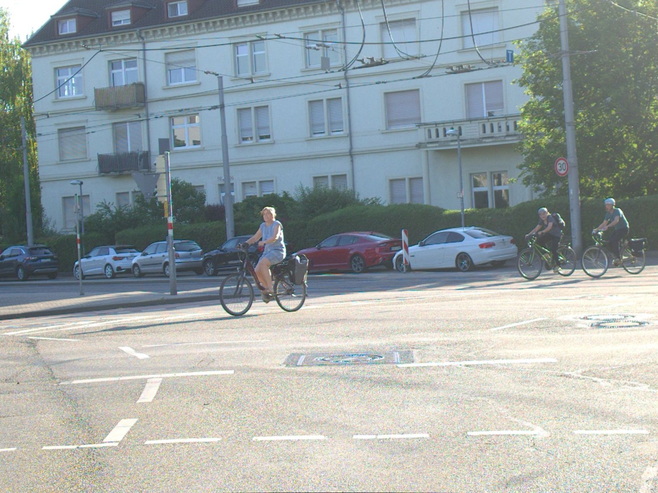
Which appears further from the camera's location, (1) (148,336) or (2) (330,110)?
(2) (330,110)

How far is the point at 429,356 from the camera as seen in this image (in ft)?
47.1

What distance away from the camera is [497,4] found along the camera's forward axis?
2669 inches

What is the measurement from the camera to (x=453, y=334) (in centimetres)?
1652

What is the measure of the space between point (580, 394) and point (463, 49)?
5863 cm

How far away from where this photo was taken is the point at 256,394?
1175cm

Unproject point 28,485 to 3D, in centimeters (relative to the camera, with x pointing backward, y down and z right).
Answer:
(-809, 136, -173)

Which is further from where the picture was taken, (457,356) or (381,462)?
(457,356)

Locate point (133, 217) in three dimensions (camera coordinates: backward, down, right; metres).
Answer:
(-68.45, -1.42, -9.52)

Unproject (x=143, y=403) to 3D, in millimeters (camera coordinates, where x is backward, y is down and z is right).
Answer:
(-11531, 1278, -1518)

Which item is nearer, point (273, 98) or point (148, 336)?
point (148, 336)

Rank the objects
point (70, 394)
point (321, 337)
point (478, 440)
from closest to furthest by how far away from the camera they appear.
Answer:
point (478, 440)
point (70, 394)
point (321, 337)

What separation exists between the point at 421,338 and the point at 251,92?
196 ft

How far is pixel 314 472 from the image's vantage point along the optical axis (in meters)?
8.29

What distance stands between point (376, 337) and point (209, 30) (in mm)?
61308

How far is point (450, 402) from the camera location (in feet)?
36.4

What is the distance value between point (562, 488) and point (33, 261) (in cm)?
6067

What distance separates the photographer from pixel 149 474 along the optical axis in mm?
8392

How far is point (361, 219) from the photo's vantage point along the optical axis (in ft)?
176

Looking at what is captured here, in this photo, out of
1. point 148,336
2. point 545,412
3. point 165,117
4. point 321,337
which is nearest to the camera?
point 545,412

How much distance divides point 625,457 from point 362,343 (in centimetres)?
742

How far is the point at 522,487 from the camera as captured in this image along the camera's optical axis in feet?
25.5

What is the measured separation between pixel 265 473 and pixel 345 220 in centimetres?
4598
